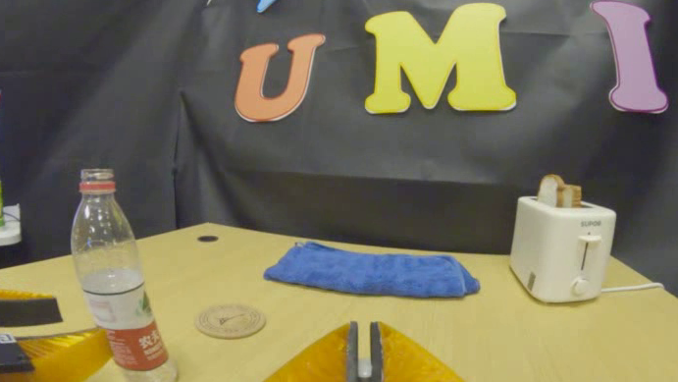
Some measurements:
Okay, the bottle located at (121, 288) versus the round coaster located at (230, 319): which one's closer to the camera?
the bottle

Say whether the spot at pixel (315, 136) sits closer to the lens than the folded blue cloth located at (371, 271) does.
no

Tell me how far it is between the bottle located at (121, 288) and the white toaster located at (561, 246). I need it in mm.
509 millimetres

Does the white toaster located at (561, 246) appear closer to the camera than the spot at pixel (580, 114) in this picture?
yes

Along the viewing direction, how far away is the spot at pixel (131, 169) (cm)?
88.7 centimetres

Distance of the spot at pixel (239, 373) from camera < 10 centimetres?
no

